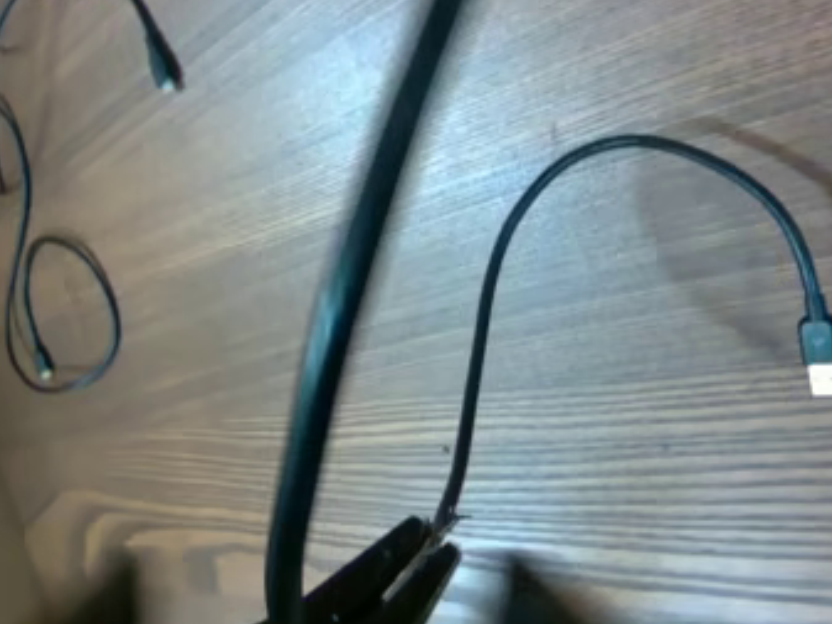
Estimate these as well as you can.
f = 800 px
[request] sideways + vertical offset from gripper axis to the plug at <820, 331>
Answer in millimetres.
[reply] Right by 210mm; down by 86mm
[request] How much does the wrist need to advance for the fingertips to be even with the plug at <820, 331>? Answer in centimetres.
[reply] 23.6cm
